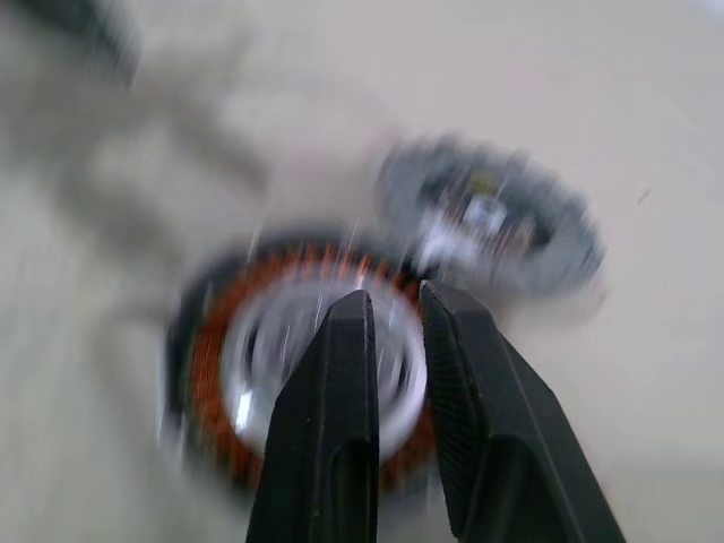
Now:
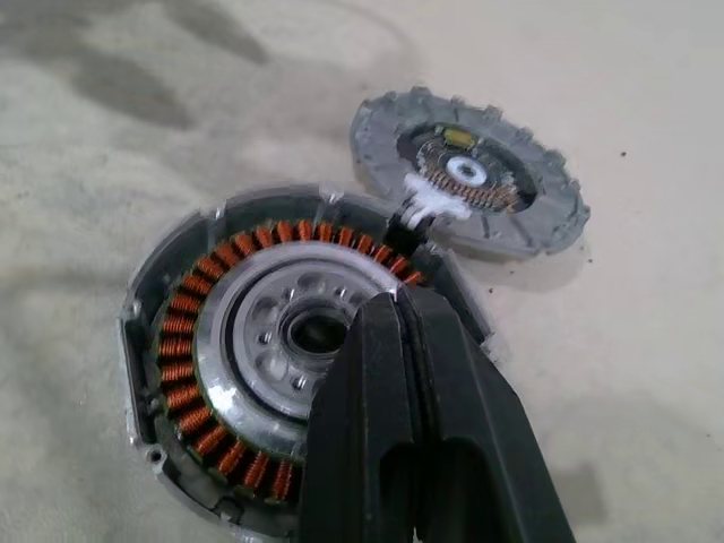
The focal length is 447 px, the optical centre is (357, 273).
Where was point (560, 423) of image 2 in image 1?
hidden
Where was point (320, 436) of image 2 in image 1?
on the gripper
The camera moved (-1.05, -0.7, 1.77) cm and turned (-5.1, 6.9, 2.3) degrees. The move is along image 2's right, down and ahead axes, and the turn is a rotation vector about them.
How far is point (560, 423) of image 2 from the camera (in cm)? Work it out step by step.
Match in image 1: hidden, so can't triangulate
Depth by eye ≈ 14.3 cm
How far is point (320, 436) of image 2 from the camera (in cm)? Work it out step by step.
Match in image 1: it moves with the camera, so can't triangulate
Depth by eye ≈ 6.0 cm
